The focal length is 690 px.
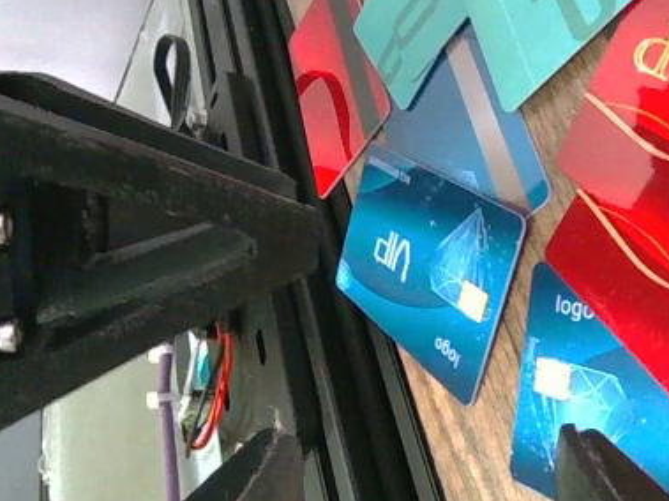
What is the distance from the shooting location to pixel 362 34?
248 millimetres

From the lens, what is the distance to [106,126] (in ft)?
0.610

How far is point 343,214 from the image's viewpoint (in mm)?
257

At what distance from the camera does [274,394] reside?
26.1 cm

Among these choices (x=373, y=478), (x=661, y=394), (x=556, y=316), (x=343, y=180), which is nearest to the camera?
(x=661, y=394)

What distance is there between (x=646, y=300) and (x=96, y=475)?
0.487 meters

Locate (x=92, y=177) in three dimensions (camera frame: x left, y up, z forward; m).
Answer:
(0.045, 0.014, 0.136)

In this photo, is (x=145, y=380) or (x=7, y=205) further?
(x=145, y=380)

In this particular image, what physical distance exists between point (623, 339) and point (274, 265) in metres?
0.077

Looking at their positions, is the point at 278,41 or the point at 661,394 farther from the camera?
the point at 278,41

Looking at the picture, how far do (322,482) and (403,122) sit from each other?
127mm

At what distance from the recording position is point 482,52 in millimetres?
186

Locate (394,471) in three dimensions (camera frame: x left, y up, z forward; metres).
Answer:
(-0.019, -0.069, 0.218)

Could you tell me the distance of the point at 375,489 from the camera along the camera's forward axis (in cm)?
22.3

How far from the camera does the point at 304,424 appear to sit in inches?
9.70

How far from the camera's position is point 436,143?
0.676 ft

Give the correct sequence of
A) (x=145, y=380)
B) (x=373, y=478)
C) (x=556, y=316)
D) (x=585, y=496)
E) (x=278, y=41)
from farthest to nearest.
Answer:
(x=145, y=380) > (x=278, y=41) > (x=373, y=478) > (x=556, y=316) > (x=585, y=496)

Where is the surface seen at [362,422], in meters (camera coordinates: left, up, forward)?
(-0.010, -0.058, 0.236)

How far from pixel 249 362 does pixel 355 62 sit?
0.411 ft

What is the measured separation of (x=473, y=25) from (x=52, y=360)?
136 mm

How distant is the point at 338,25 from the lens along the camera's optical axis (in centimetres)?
26.8

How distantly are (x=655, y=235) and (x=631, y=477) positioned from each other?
2.93 inches

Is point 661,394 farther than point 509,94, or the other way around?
point 509,94
